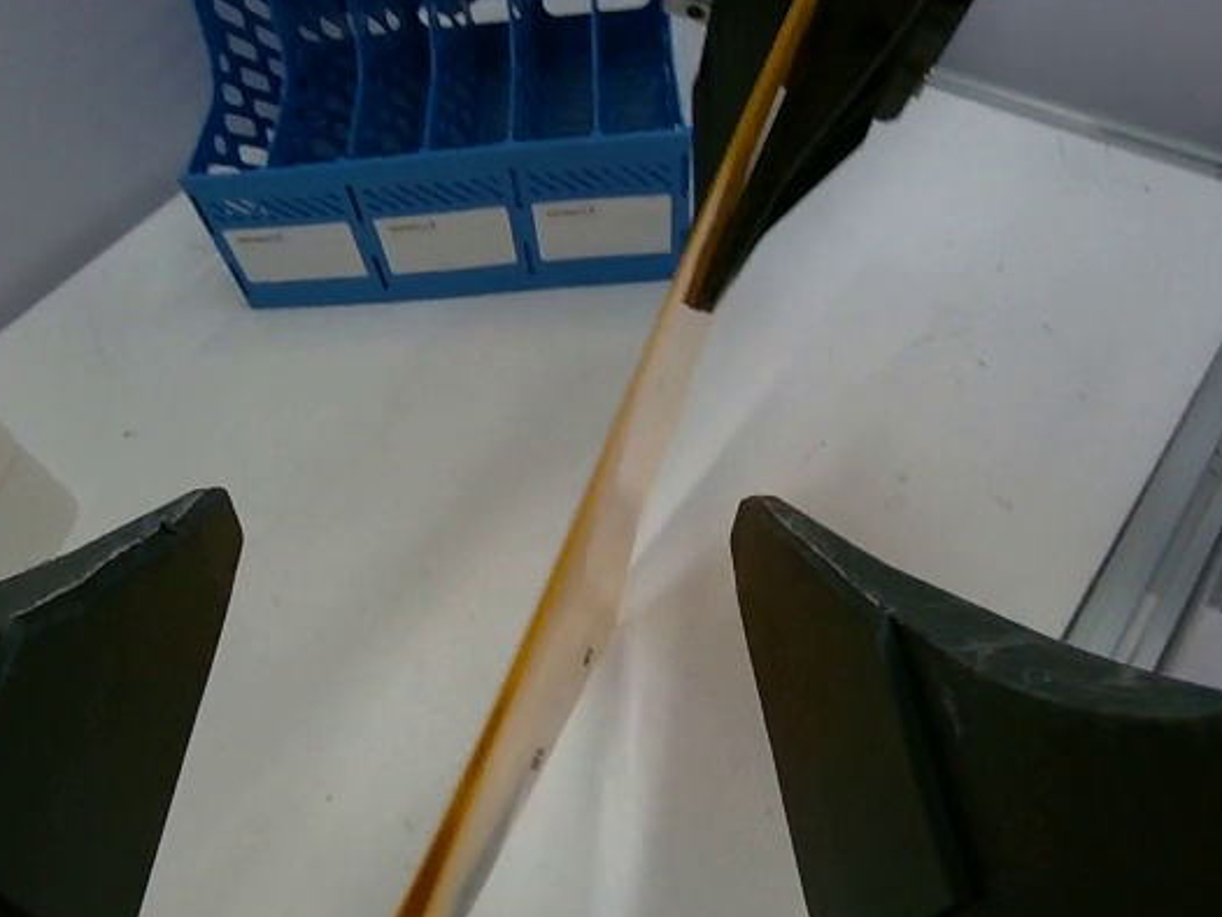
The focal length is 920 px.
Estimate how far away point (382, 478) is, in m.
0.574
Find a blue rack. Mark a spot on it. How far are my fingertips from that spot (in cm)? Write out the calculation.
Where the fingertips would meet: pixel (480, 514), depth ≈ 14.9 cm
Blue rack: pixel (522, 87), depth ≈ 61.1 cm
Ahead = object depth - fingertip depth = 61.1 - 14.9 = 46.2 cm
Right of the fingertips ≈ 1.2 cm
Down from the fingertips ≈ -23.4 cm
Distance = √(ahead² + right² + down²) = √(46.2² + 1.2² + (-23.4)²) = 51.8 cm
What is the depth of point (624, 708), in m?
0.473
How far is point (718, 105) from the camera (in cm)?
23.7
